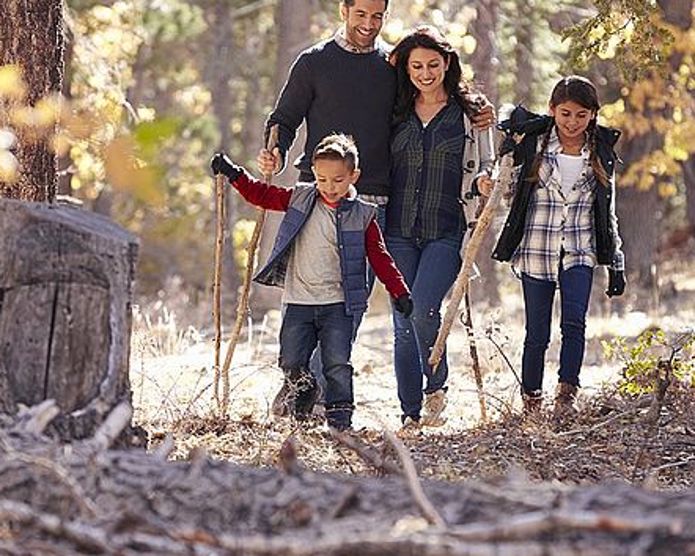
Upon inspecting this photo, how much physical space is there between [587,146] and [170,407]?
97.2 inches

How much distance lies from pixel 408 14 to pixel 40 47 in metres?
18.0

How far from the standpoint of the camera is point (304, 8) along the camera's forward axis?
31730mm

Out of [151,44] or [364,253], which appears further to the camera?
[151,44]

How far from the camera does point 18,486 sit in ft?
25.3

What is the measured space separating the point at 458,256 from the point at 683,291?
20.5 meters

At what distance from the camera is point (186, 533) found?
7115mm

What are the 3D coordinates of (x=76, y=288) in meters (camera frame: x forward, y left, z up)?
(9.28, 0.92, -0.03)

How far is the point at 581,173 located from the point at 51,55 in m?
2.71

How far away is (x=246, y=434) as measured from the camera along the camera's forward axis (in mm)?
12633

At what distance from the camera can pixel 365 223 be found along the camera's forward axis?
42.3 feet

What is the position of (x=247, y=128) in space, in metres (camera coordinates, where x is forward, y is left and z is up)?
(47.07, 1.72, 2.58)

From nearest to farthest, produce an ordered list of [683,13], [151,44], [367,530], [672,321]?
[367,530]
[672,321]
[683,13]
[151,44]

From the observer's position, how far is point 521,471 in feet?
25.9

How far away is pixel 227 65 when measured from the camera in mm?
42021

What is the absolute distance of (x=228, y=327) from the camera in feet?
94.0

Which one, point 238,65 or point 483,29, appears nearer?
point 483,29

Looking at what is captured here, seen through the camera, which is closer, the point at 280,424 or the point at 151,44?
the point at 280,424

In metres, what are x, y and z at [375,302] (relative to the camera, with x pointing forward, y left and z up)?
(33.32, -0.33, -0.30)

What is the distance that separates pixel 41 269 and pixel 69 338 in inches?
10.5

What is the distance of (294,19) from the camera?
3170cm

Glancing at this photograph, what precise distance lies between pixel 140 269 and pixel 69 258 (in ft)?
122

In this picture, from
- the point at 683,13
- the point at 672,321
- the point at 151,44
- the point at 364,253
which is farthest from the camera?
the point at 151,44
